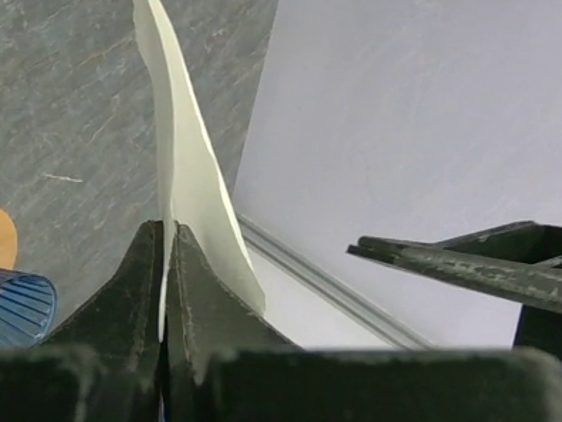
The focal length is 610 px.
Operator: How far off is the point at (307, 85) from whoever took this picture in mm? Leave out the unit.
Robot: 909
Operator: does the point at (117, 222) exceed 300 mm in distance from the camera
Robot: yes
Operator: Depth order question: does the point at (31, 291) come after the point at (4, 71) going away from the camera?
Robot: no
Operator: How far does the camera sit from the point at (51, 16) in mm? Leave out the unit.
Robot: 471
